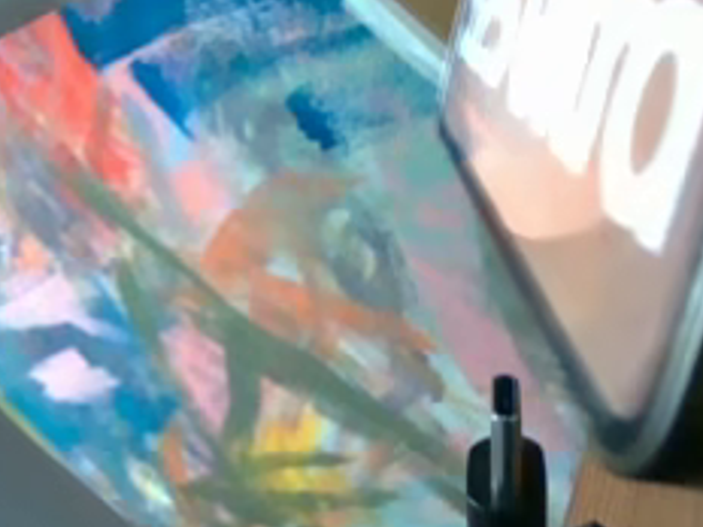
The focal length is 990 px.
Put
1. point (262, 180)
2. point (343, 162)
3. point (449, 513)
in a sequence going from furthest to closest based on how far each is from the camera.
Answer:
point (449, 513) → point (262, 180) → point (343, 162)

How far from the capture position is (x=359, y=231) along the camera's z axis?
1014mm

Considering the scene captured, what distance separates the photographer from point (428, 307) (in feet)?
3.425

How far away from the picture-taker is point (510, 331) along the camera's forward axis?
3.331ft

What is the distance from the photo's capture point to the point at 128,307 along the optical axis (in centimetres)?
125.0

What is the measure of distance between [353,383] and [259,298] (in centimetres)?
14.9

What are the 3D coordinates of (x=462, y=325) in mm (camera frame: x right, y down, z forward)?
(120, 66, 1039)

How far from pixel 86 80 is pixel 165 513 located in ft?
2.499

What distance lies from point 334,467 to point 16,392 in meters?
0.500

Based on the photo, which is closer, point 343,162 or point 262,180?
point 343,162

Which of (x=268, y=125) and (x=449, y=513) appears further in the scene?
(x=449, y=513)

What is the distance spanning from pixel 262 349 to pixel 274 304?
8.7 centimetres

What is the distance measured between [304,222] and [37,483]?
698mm

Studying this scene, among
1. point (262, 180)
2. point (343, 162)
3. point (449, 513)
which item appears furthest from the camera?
point (449, 513)

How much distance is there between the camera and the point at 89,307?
50.43 inches

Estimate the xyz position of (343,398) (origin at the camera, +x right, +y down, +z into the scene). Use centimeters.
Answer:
(-0.6, 16.4, 119.9)

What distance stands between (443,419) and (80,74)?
0.540 m

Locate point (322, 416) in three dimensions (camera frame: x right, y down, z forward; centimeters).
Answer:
(-3.2, 19.2, 123.8)

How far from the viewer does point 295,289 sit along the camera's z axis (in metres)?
1.110

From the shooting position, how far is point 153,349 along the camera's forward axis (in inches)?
50.67

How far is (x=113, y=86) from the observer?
1027mm

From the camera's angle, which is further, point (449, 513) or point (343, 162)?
point (449, 513)

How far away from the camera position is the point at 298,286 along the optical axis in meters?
1.104
